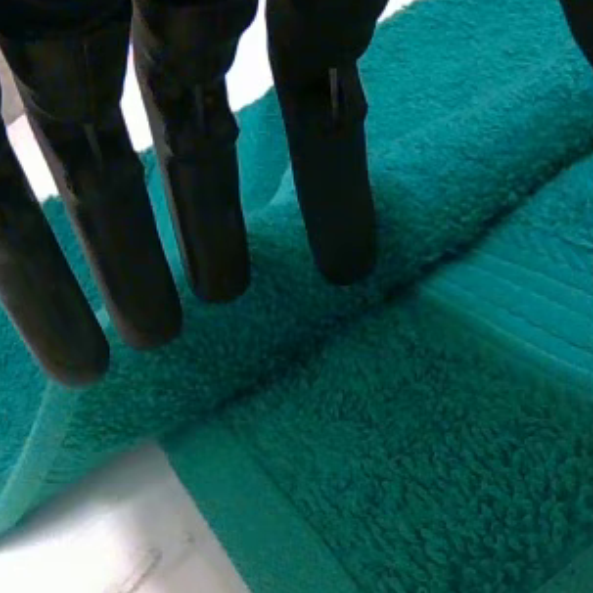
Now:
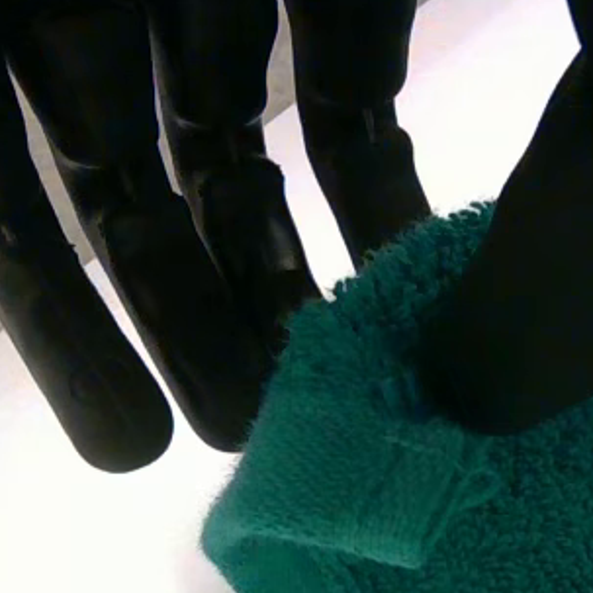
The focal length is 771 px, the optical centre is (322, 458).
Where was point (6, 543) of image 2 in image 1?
out of view
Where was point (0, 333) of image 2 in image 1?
out of view
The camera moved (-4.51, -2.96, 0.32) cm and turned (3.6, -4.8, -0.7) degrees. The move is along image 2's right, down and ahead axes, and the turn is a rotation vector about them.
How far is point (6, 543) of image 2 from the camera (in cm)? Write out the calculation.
In image 1: out of view, so can't triangulate
Depth by eye ~ 35.3 cm
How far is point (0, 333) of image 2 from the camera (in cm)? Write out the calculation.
In image 1: out of view, so can't triangulate
Depth by eye ~ 63.7 cm
